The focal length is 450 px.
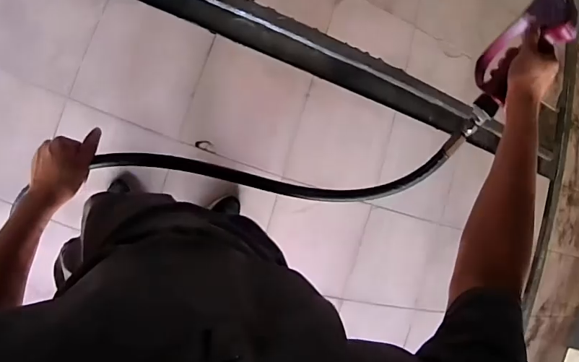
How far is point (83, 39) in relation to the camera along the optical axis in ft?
4.017

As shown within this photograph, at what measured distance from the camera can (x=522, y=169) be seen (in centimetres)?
45.7

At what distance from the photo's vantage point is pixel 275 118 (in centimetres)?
149.8

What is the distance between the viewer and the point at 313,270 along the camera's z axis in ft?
5.457

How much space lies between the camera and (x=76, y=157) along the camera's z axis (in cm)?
47.8

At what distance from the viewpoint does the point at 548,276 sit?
7.042 feet

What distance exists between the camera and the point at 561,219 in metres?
2.130

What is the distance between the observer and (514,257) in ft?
1.405

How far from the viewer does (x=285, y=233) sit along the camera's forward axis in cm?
159.1
